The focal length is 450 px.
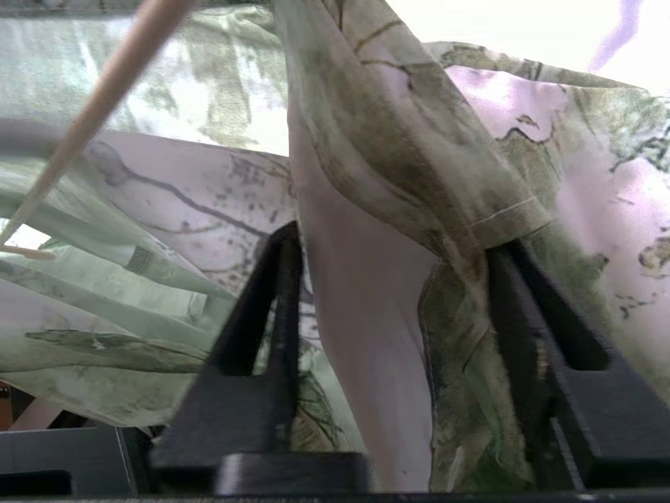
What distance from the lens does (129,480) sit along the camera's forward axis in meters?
0.460

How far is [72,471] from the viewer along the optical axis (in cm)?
43.0

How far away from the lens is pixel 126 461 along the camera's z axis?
0.475m

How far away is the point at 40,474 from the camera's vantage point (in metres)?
0.410

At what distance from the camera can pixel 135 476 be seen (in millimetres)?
450
